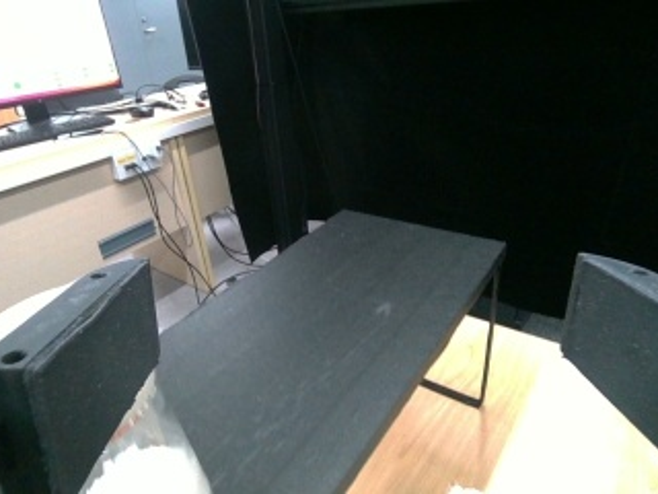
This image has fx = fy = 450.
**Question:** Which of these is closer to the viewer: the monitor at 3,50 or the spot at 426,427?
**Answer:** spot at 426,427

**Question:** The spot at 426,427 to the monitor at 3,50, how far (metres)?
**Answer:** 1.7

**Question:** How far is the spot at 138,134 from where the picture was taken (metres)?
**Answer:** 1.4

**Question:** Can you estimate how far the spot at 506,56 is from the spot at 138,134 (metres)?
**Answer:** 1.1

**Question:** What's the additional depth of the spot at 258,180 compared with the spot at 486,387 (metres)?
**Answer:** 1.0

